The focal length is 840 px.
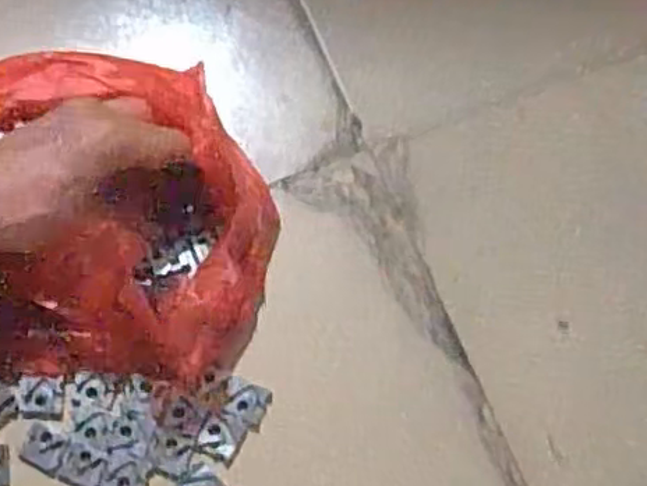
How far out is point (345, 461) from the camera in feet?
1.614

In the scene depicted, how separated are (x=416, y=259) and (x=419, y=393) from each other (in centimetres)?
8.3

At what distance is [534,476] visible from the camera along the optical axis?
0.518 m

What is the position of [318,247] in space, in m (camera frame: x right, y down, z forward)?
(-0.004, 0.003, 0.526)

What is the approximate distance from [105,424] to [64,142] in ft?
0.547

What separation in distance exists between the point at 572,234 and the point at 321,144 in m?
0.165

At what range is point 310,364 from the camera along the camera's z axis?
19.83 inches

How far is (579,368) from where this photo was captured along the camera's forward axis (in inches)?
20.61

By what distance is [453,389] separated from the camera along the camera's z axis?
51.1 cm

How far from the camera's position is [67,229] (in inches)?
16.80

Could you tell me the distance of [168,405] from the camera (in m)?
0.481

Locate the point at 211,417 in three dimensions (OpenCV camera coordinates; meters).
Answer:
(-0.066, 0.103, 0.484)

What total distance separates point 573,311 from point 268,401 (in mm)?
194

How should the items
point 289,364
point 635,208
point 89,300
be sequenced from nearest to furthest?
point 89,300
point 289,364
point 635,208

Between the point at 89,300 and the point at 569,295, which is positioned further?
the point at 569,295

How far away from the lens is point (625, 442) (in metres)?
0.520

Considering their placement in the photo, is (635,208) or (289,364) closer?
(289,364)

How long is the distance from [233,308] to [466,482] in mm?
170

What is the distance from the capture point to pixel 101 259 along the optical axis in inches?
17.45

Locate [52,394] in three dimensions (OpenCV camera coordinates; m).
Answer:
(-0.161, 0.090, 0.476)

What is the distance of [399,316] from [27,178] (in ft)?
0.773

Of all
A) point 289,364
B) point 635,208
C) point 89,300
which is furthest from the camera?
point 635,208

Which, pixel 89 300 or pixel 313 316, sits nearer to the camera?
pixel 89 300
